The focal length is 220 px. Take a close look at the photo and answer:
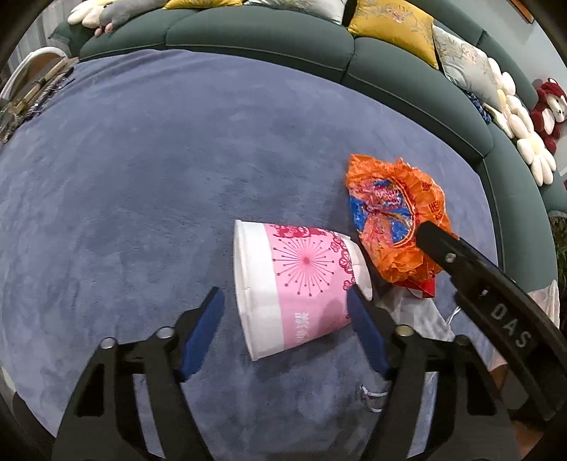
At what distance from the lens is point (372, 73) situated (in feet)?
1.745

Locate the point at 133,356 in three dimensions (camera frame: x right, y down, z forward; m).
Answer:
(-0.058, 0.048, 0.059)

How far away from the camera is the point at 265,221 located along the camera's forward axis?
0.169m

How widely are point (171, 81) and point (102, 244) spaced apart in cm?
23.3

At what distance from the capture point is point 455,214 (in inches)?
8.57

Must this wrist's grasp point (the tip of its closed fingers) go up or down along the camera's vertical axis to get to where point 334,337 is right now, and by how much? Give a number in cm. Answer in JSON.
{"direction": "down", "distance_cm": 4.4}

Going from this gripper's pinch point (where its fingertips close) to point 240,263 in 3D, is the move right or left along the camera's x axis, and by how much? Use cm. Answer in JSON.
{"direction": "left", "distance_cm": 2.3}

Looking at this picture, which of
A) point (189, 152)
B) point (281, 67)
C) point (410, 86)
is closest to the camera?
point (189, 152)

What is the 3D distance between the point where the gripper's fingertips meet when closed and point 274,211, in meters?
0.066

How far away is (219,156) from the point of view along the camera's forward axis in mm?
184

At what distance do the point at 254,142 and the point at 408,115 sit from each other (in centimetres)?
70.8

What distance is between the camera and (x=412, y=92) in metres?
0.536

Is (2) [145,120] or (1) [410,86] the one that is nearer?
(2) [145,120]

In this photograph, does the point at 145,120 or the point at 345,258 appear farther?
the point at 145,120

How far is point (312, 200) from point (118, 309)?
0.595ft

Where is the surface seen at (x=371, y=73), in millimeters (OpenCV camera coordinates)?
(284, -509, 533)

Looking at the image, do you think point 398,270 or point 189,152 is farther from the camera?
point 189,152

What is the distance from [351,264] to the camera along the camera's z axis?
135 millimetres

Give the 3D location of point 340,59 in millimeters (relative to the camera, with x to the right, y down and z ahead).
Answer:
(183, -554, 529)

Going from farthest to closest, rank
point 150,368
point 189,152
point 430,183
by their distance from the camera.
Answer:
point 189,152 → point 430,183 → point 150,368

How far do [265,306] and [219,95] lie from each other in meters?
0.240

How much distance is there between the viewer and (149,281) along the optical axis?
0.134m

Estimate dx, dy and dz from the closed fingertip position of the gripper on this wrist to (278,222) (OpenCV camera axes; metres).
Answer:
(-0.004, -0.041, 0.040)

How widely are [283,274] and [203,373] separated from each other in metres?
0.092

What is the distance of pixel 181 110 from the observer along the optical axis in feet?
0.654

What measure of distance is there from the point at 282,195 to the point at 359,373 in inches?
6.22

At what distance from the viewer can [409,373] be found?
0.048m
